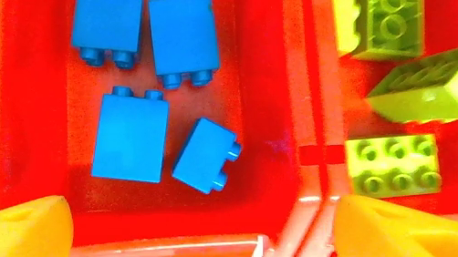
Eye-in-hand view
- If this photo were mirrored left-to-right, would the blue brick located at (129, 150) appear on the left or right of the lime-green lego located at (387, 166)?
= right
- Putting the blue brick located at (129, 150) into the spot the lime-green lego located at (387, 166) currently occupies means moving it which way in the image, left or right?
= right
